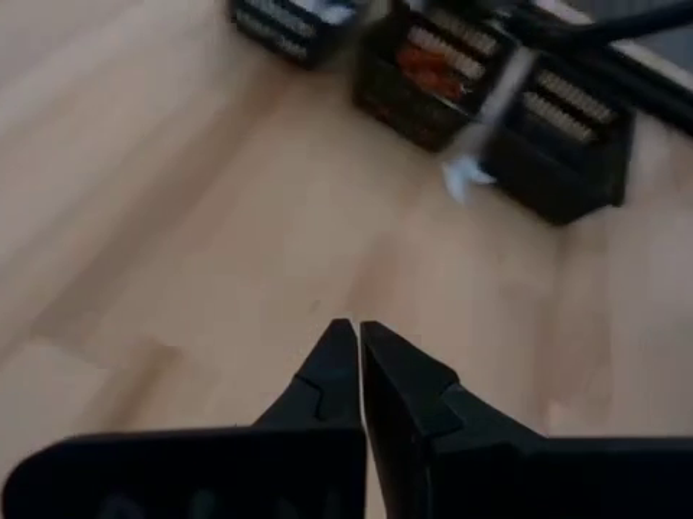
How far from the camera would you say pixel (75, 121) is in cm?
28.5 cm.
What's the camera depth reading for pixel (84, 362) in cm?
21.5 cm.
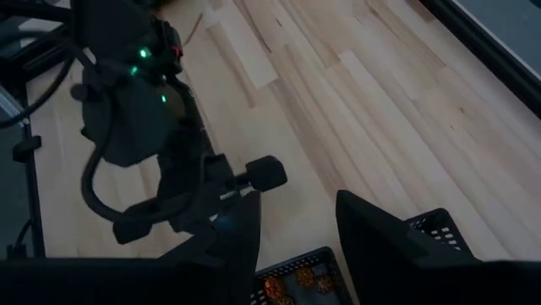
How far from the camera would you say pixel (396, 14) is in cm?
43.5 cm.
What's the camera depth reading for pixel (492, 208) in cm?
32.1 cm.
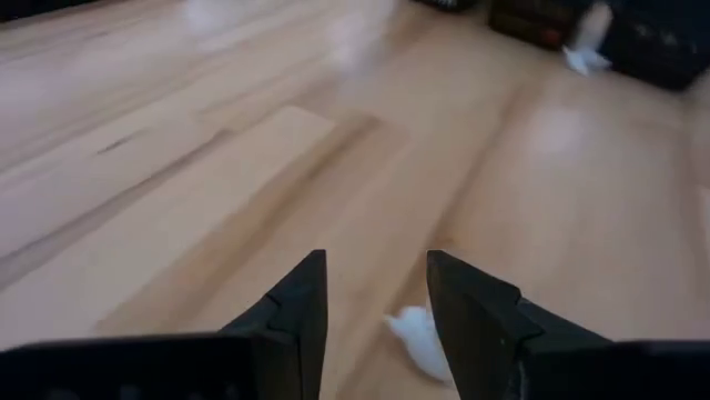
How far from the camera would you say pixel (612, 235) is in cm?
20.7 cm.
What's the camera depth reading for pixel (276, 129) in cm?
23.7 cm.
